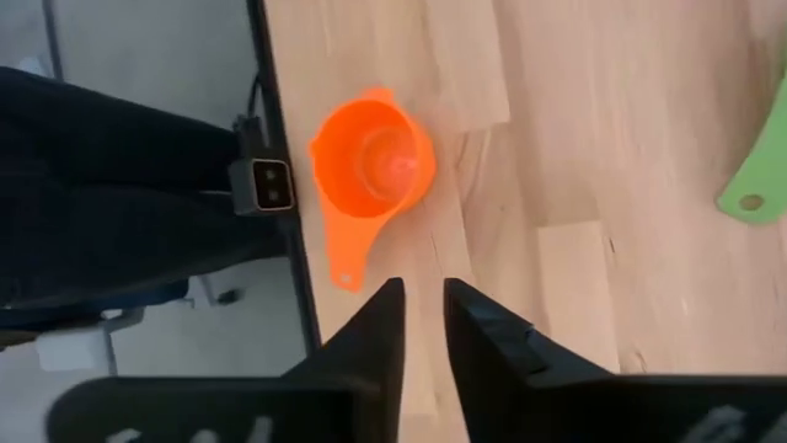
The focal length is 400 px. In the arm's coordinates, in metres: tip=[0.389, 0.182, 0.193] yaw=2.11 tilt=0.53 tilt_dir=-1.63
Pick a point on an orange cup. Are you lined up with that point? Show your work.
Orange cup: pixel (373, 156)
Where the gripper would land: (527, 232)
Error right in the image ≈ -0.118 m
Error up in the image ≈ 0.056 m
Image right, in the arm's axes = (cos(yaw), sin(yaw)) = (cos(2.11), sin(2.11)) = (-0.513, 0.858)
Image up, in the arm's axes = (-sin(yaw), cos(yaw)) = (-0.858, -0.513)
Move = error right × image right + error up × image up = -0.118 × (-0.513, 0.858) + 0.056 × (-0.858, -0.513) = (0.012, -0.130) m
Target = tip + move = (0.389, 0.182) + (0.012, -0.130) = (0.401, 0.052) m
Distance to move = √(0.012² + (-0.130)²) = 0.131 m
Lined up (within 0.02 m)? 0.131 ≥ 0.02, so no
